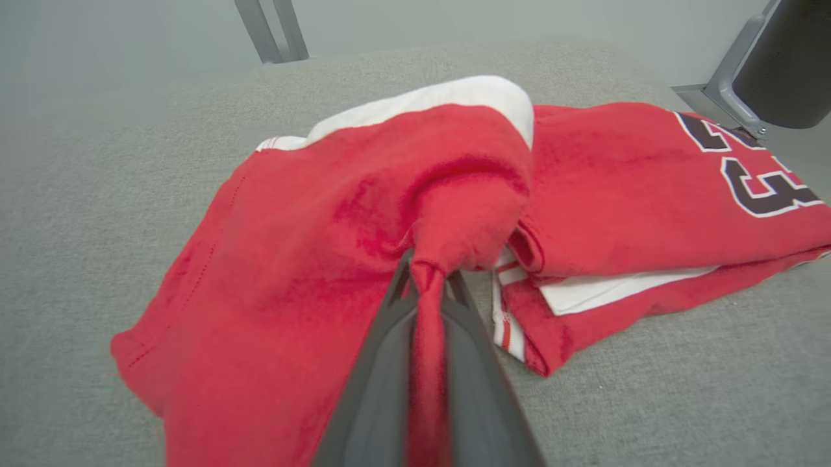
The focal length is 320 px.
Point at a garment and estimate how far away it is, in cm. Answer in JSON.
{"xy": [670, 216], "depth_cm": 17.0}
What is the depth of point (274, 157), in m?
0.17
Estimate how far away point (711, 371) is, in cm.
14.7
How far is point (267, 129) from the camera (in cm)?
26.3
